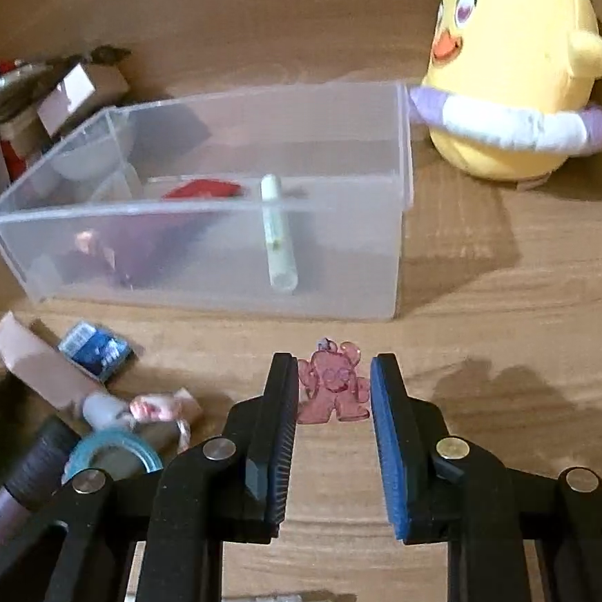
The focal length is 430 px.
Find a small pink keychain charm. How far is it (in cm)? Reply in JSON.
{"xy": [331, 379], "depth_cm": 13.0}
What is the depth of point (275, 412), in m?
0.091
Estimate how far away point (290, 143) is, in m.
0.321
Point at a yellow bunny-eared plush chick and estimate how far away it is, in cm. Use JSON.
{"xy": [518, 39], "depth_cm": 21.3}
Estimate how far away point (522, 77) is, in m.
0.219
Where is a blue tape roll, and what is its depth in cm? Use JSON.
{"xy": [112, 438], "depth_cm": 14.0}
